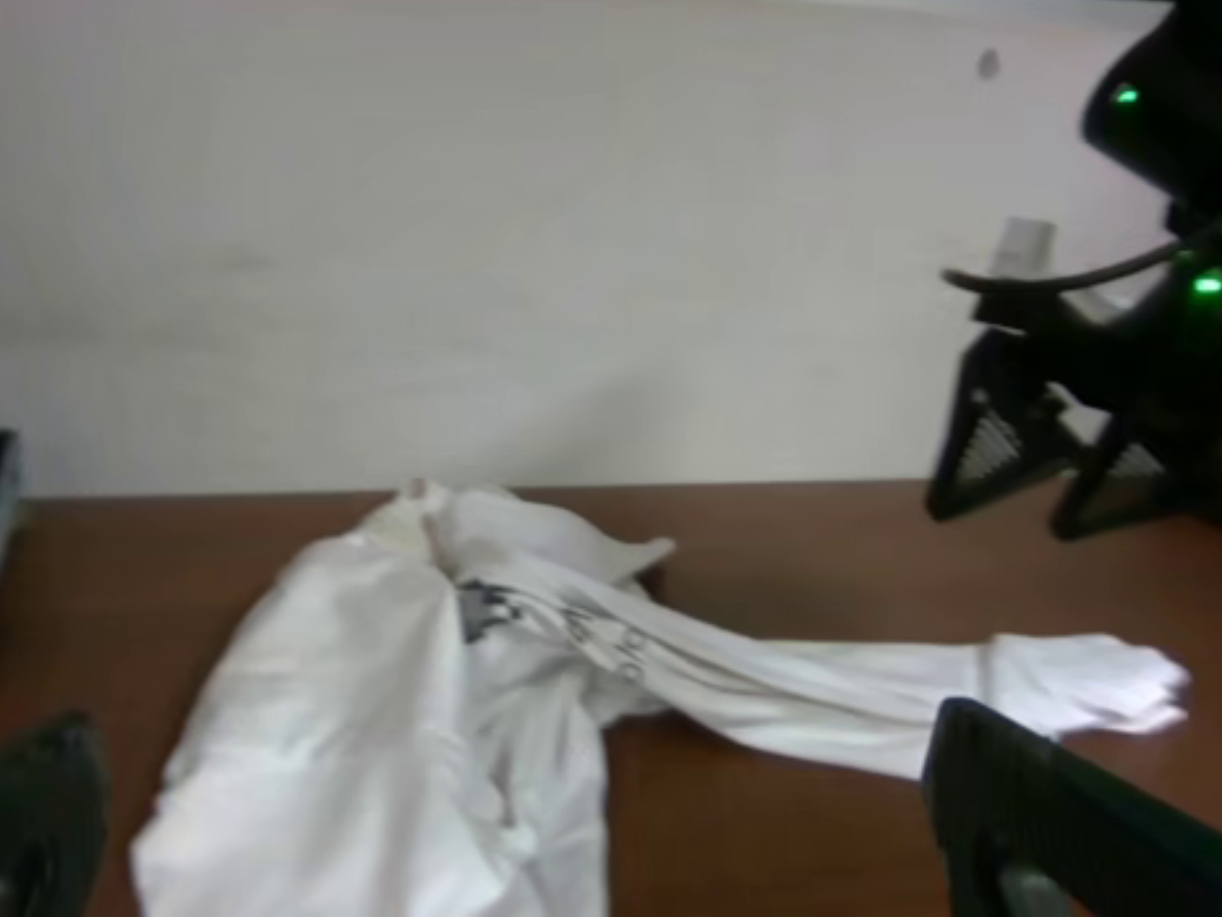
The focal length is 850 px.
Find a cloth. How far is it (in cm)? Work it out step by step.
Pixel: (453, 641)
Edges: (199, 700), (1173, 700)
Apparent span = 1173 - 199 = 974 px
Real span ≈ 49.3 cm
Distance = focal length * real span / apparent span = 850 * 49.3 / 974 = 43.0 cm
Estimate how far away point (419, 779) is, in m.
0.35
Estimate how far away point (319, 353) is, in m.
0.60
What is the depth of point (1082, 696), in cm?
42.2
